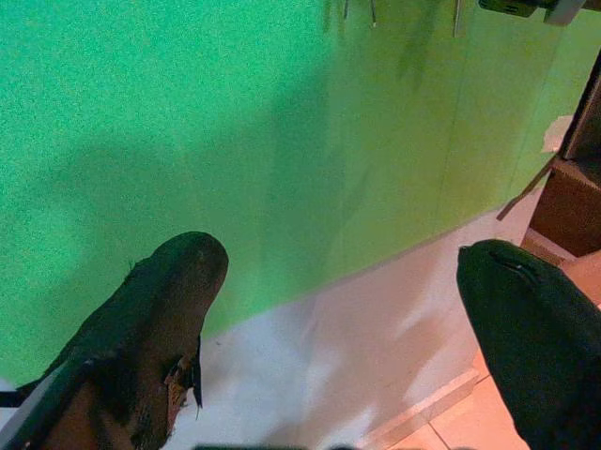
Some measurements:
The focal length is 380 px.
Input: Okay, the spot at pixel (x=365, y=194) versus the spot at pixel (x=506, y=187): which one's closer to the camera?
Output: The spot at pixel (x=365, y=194).
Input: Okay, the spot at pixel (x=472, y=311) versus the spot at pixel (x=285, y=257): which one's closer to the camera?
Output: The spot at pixel (x=472, y=311).
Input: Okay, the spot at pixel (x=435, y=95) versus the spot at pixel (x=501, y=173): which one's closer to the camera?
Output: The spot at pixel (x=435, y=95).
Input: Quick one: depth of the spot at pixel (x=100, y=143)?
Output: 0.214m.
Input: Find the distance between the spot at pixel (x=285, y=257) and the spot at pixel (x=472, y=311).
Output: 0.252m.
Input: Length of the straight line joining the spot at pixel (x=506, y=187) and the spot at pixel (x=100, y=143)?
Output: 0.432m.
